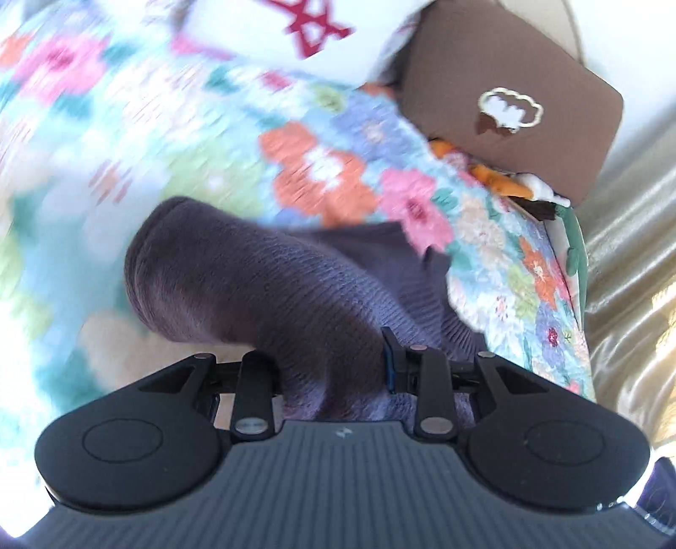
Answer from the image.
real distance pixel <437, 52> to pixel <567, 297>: 69cm
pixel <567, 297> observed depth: 70cm
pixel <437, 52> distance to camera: 48cm
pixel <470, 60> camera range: 47cm
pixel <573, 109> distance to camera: 51cm
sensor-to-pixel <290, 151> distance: 36cm
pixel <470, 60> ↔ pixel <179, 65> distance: 50cm
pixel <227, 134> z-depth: 33cm
